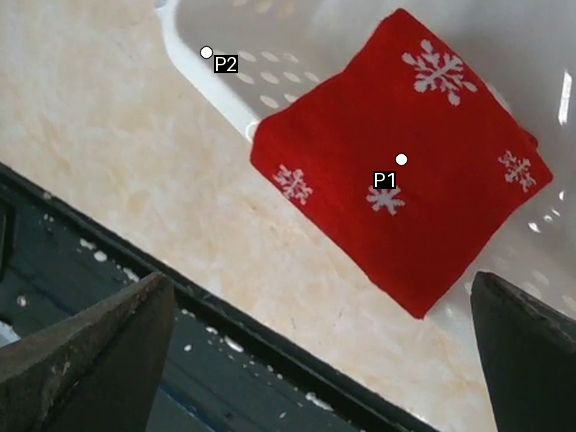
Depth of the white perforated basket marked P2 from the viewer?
20.9 cm

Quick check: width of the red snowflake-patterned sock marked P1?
7.3 cm

